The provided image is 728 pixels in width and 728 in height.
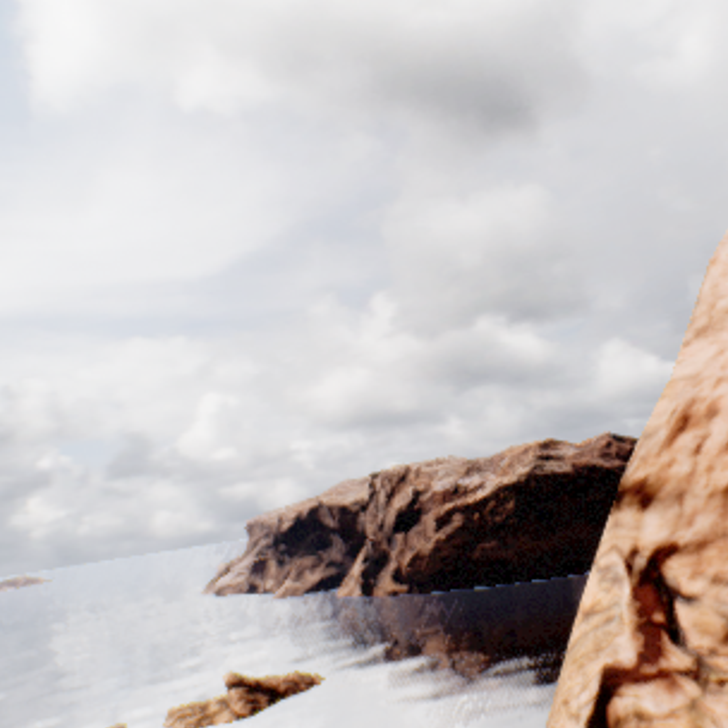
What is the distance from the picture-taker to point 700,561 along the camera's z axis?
113ft

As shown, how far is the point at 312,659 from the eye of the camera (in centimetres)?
6598

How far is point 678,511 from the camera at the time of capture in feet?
118

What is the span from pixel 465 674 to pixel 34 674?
172ft

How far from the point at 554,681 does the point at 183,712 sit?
23848 mm

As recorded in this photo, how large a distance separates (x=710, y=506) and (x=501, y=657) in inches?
947

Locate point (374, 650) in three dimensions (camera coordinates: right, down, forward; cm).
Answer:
(168, 2321, 6508)

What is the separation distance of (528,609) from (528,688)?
26.2 m

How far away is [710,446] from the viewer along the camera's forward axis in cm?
3615

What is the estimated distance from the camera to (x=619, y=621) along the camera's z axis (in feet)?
105

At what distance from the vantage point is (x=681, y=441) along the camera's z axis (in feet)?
122

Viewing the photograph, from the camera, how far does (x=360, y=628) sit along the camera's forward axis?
76840 millimetres

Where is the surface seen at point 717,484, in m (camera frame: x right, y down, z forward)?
(17.41, 5.99, 35.16)

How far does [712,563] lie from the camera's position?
33.9m

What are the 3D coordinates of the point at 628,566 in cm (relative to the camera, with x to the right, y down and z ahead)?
(1305, 986, 3596)

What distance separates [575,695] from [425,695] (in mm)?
19430

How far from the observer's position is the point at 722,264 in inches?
1611

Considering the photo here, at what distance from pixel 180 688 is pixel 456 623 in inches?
887
